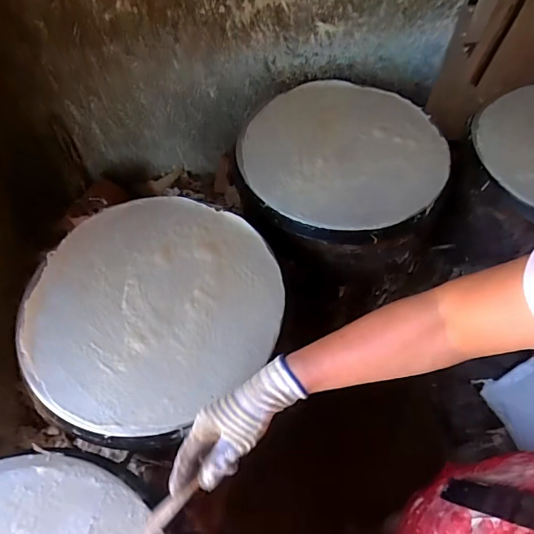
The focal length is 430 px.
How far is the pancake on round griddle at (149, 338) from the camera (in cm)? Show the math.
Opposite edges: (16, 323), (282, 323)
True span: about 37.4 cm
Apparent span = 282 - 16 = 266 px
Distance = focal length * true span / apparent span = 430 * 37.4 / 266 = 60.5 cm
